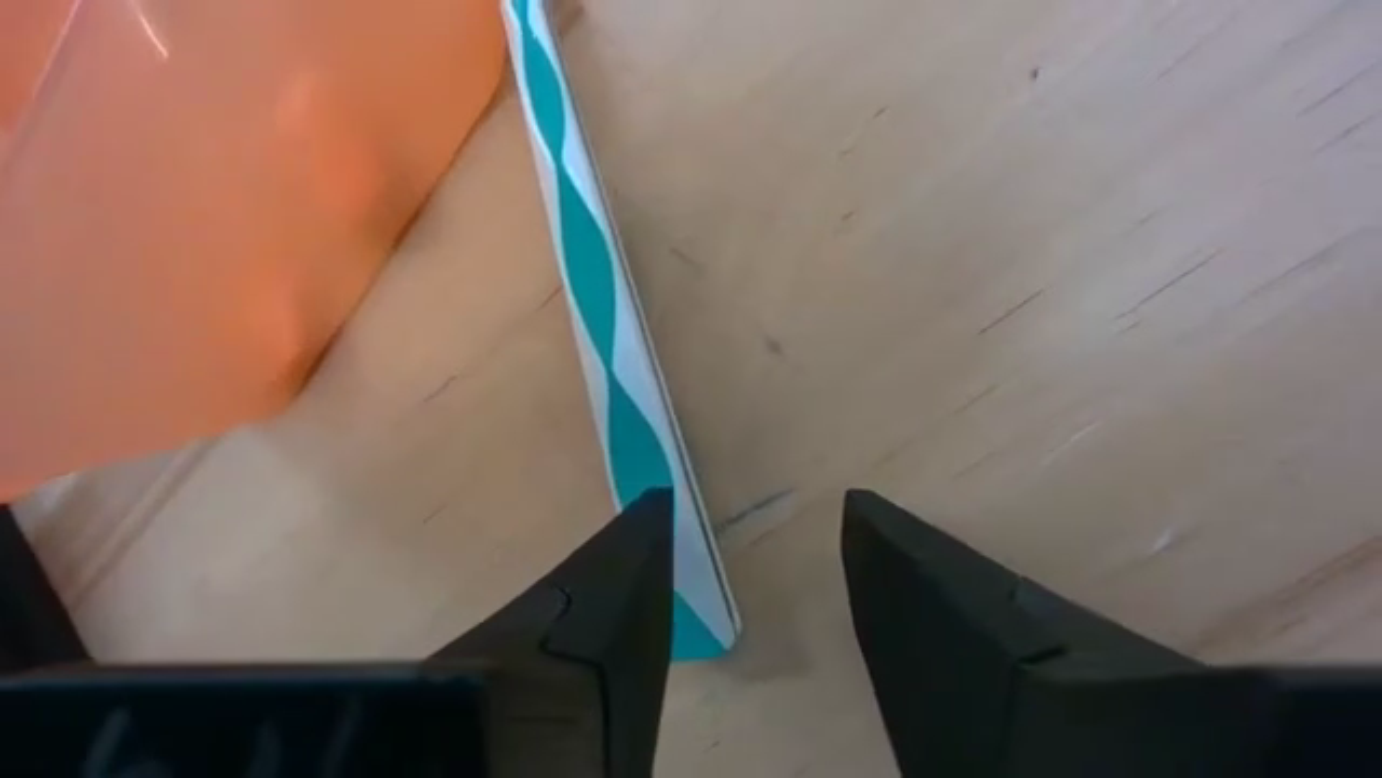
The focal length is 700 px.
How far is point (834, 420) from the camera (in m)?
0.114
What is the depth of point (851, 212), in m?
0.111
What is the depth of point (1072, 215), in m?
0.101
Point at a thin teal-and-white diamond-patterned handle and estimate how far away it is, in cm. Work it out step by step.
Position in the image: (635, 422)
Opposite edges: (577, 338), (643, 317)
Span in pixels = √((643 − 577)² + (338 − 317)²) = 69 px
Physical span ≈ 1.1 cm
Distance from the camera = focal length × physical span / span in pixels = 700 × 1.1 / 69 = 11.2 cm
